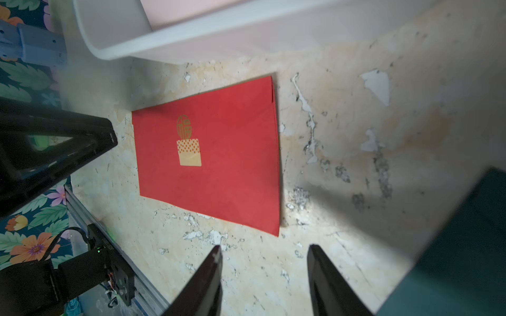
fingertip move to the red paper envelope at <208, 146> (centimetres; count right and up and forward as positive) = [-5.1, +1.8, +9.3]
